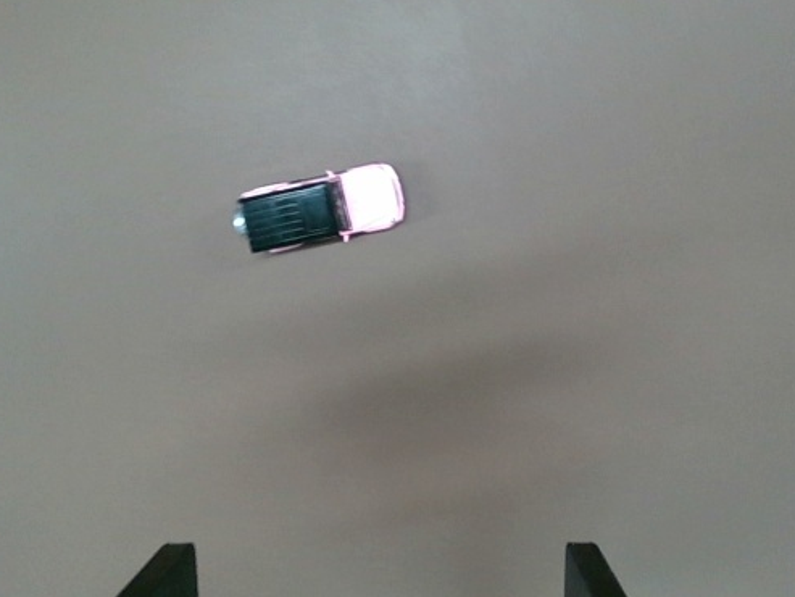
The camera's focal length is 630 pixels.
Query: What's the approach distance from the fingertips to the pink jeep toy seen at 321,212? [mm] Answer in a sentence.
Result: Along the tool axis, the pink jeep toy seen at 321,212 sits beyond the tool tip by 325 mm.
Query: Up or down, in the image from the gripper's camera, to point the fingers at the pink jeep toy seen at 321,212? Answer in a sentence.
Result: Seen from the hand camera, aiming at the pink jeep toy seen at 321,212 calls for a shift up.
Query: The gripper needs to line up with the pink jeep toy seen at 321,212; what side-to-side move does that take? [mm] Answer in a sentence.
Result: The lateral offset of the pink jeep toy seen at 321,212 from the gripper fingertips is 67 mm to the left.
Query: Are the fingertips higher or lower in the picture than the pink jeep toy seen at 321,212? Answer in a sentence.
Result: In the picture, the fingertips appear lower than the pink jeep toy seen at 321,212.
